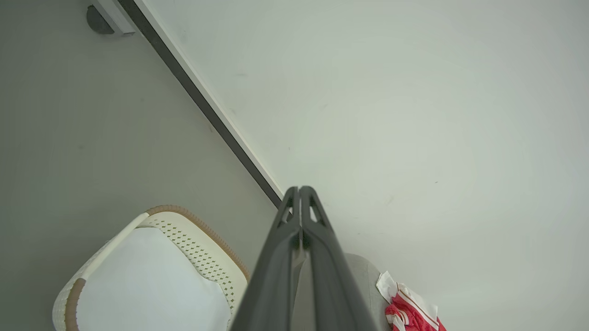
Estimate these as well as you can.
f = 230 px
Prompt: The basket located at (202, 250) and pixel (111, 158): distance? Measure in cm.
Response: approximately 27.8cm

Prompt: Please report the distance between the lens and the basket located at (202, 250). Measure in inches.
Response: approximately 18.3in

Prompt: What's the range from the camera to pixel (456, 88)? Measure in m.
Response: approximately 0.598m

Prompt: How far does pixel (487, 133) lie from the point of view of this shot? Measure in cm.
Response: approximately 64.6cm

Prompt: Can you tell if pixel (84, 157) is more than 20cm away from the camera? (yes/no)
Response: yes

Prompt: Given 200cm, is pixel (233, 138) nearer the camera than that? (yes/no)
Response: yes

